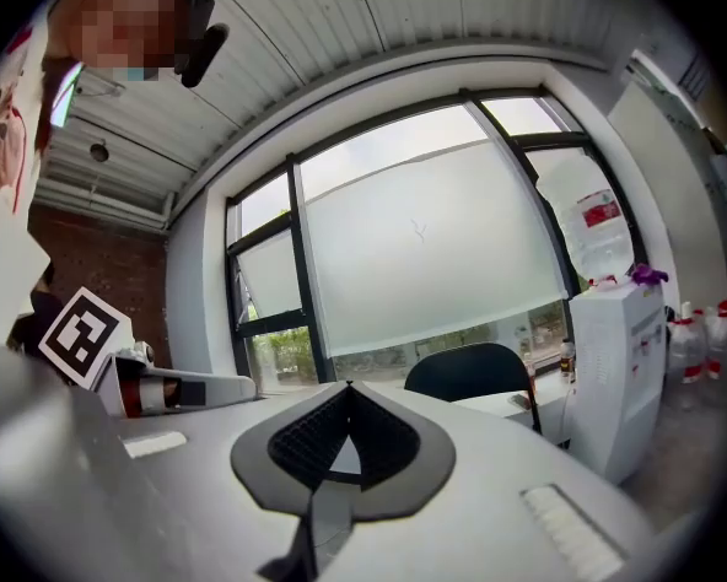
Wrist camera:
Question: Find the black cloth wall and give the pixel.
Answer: black cloth wall not visible

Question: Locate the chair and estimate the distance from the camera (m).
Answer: column 474, row 370, 0.56 m

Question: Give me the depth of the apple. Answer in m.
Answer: apple not found

